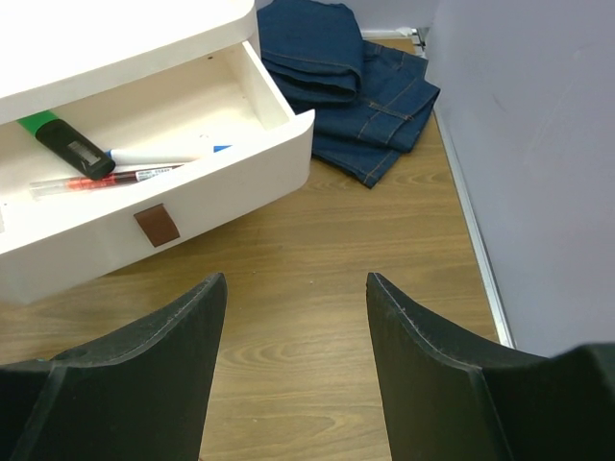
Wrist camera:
- How far off is the spot at pixel [44, 29] from whoever took this picture?
A. 63 cm
B. 28 cm
- B
- How much farther from the camera is the spot at pixel [480, 282] than the spot at pixel [274, 106]?
A. 8 cm
B. 17 cm
- B
- Estimate the camera's range to the spot at pixel [99, 328].
A. 42 cm
B. 82 cm
- A
- What's the z-distance of the spot at pixel [443, 137] from the camera?
A. 36 cm
B. 57 cm
- B
- How far away from the viewer does the spot at pixel [223, 373] sit?
A. 57 cm
B. 40 cm
- B
- Guess how far the spot at pixel [448, 109] is from the lens.
A. 520 cm
B. 63 cm
C. 257 cm
D. 127 cm
- B
